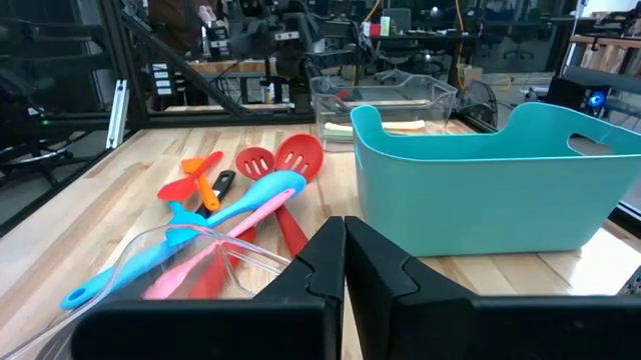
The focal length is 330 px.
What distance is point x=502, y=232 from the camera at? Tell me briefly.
Close to 31.8 cm.
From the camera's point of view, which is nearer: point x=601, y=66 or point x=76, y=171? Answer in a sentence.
Point x=76, y=171 is nearer the lens.
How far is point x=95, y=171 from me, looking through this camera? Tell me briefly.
Close to 53.1 cm.
